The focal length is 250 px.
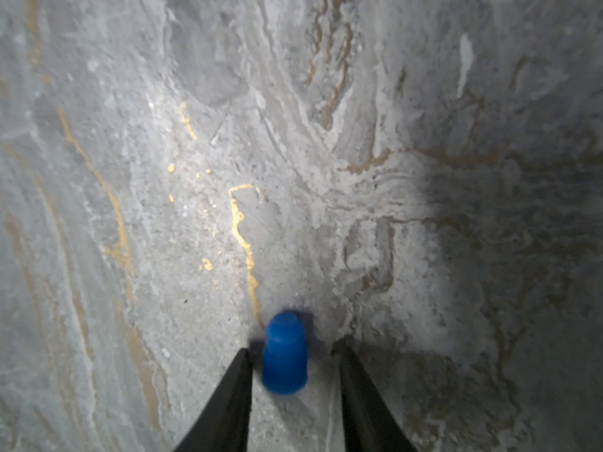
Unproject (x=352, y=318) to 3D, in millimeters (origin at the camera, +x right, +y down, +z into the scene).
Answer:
(18, 31, 93)

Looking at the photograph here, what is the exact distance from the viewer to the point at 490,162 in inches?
3.05

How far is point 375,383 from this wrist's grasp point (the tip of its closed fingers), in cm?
3.0

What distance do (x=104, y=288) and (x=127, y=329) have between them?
0.057 feet

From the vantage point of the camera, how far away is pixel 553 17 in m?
0.068

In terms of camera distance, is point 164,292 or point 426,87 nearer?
point 426,87

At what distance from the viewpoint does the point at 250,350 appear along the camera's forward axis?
0.322 ft

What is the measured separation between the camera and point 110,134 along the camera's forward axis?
0.262ft

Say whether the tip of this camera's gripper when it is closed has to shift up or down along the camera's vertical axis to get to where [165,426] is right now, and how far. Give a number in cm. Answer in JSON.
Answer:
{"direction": "down", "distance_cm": 3.2}

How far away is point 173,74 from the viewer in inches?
2.95

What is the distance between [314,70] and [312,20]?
1.2 cm

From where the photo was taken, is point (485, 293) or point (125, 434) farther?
point (125, 434)

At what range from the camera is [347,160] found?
0.259ft

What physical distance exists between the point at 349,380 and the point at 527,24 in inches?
4.20

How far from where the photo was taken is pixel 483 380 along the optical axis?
0.317 ft

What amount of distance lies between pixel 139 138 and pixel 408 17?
87 mm

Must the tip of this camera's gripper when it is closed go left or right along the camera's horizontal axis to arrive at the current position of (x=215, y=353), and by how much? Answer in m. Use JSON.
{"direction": "left", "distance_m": 0.033}

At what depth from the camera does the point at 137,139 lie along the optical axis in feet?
0.262

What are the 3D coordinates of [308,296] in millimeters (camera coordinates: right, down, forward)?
(3, 23, 91)

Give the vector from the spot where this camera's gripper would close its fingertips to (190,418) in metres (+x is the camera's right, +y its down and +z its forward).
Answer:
(-0.046, 0.027, 0.012)

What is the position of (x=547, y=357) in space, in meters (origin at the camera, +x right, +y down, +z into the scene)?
(0.089, 0.044, 0.093)

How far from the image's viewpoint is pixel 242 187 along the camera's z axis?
0.082 m

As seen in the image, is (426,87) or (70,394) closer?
(426,87)

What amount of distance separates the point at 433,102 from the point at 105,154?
0.104 meters
